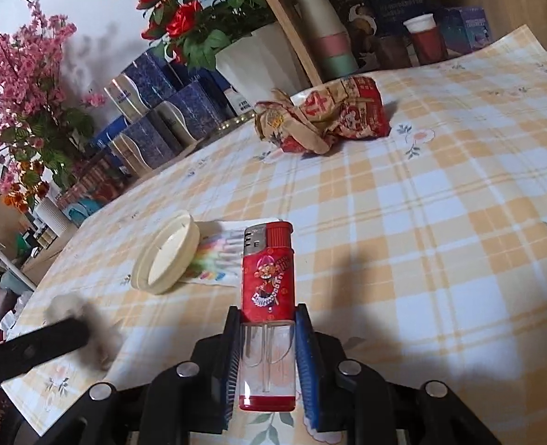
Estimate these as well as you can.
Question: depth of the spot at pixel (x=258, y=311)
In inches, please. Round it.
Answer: 4 inches.

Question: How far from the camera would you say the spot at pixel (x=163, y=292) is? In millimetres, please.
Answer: 242 millimetres.

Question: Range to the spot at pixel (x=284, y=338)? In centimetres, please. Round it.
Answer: 11 centimetres.

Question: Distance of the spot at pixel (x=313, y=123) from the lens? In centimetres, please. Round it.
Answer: 28 centimetres.

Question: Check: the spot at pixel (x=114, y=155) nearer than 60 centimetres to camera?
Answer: No.

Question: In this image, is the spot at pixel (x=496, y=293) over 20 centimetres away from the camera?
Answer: No.

